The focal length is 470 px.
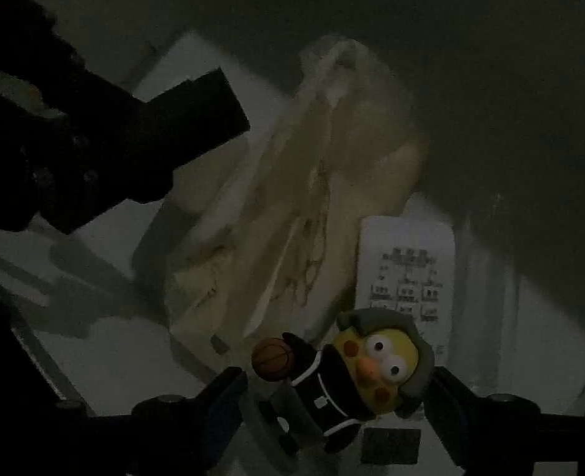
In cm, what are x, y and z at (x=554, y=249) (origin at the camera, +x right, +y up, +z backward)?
(13.5, -0.4, -21.5)

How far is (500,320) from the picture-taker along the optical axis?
0.703ft

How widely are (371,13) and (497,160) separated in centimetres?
12.1

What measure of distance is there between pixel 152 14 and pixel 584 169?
0.29 m

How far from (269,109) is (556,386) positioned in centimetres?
21.9

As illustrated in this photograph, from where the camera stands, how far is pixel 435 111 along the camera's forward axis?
24.6 centimetres

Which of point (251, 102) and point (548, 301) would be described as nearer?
point (548, 301)

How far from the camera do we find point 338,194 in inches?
8.54

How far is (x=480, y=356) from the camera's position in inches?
8.37

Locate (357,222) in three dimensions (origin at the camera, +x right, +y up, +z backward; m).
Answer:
(0.030, 0.007, -0.218)

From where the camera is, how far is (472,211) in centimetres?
23.1

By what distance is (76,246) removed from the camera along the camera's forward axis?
278mm

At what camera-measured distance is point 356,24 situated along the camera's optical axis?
266 millimetres

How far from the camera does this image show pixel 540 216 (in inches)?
8.70

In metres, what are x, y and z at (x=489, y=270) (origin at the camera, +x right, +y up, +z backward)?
(0.099, -0.015, -0.222)

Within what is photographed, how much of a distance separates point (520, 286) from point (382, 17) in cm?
17.9

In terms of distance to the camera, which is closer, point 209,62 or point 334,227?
point 334,227

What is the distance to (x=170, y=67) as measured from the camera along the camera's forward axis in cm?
29.0

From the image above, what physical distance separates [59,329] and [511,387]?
10.46 inches

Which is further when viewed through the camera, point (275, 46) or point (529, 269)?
point (275, 46)

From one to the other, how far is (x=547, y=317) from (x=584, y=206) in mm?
65
